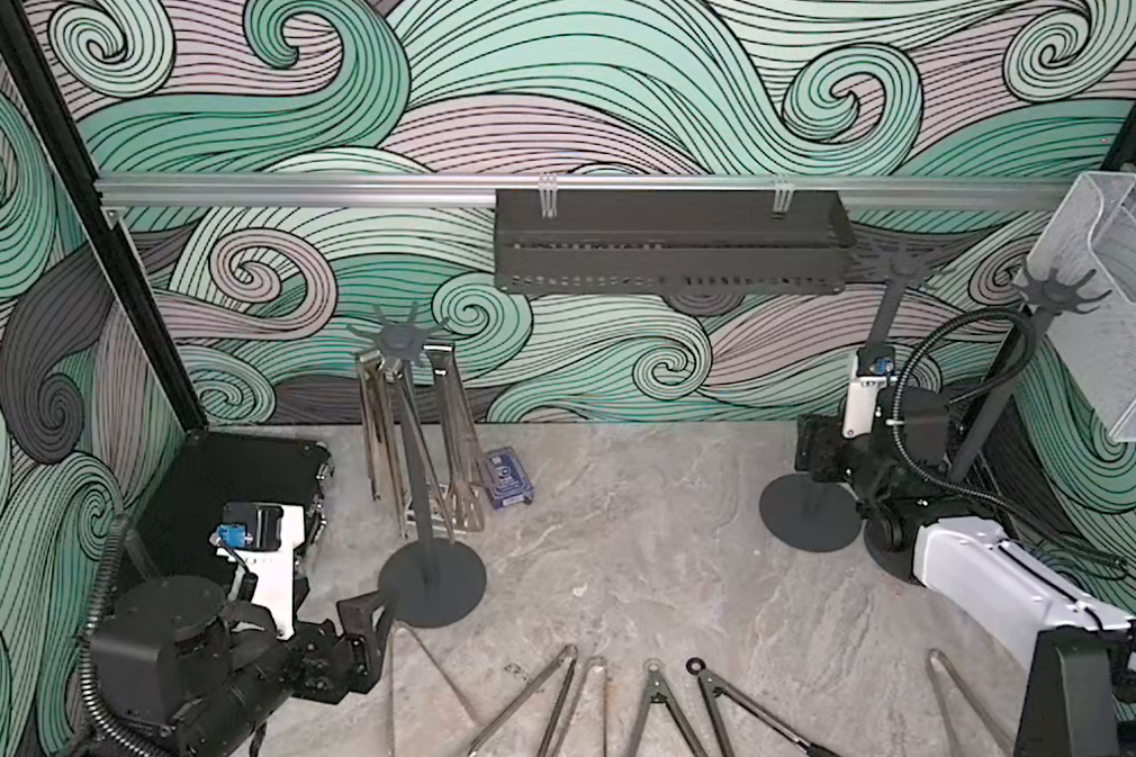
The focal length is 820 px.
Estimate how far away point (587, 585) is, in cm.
105.8
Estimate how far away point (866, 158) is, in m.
0.965
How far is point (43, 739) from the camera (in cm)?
90.8
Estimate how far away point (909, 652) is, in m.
0.991
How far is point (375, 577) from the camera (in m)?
1.061
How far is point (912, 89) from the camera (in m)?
0.898
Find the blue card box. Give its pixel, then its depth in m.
(508, 485), 1.144 m
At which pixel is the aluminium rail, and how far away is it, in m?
(866, 188), 0.965 m
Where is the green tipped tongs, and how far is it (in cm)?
(656, 694), 94.9 cm
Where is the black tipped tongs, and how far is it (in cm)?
(719, 693), 95.2 cm
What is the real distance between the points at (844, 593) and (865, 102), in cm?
58.1
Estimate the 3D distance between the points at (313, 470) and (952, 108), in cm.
89.7
